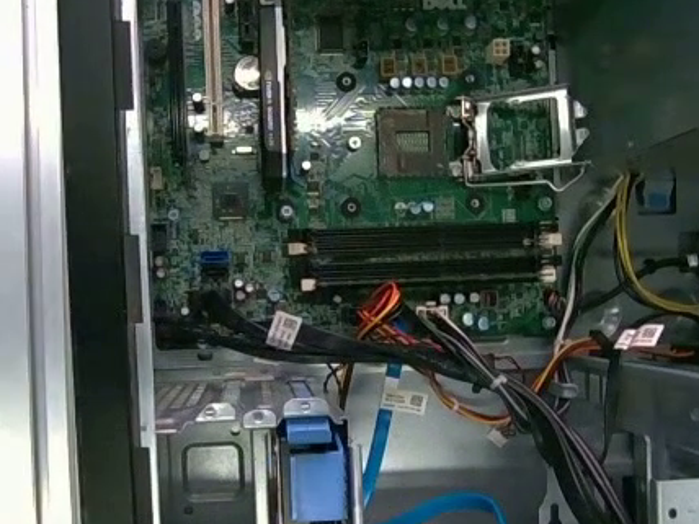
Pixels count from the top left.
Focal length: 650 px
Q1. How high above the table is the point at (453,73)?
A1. 2.1 centimetres

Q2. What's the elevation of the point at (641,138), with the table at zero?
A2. 8.7 centimetres

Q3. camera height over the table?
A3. 40.1 centimetres

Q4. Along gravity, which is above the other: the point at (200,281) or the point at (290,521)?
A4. the point at (290,521)

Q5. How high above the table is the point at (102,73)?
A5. 17.6 centimetres

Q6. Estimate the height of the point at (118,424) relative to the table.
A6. 17.3 centimetres

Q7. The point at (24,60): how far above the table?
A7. 0.0 centimetres

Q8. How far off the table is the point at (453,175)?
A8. 1.5 centimetres

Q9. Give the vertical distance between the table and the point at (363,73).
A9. 1.6 centimetres

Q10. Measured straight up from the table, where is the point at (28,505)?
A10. 0.0 centimetres

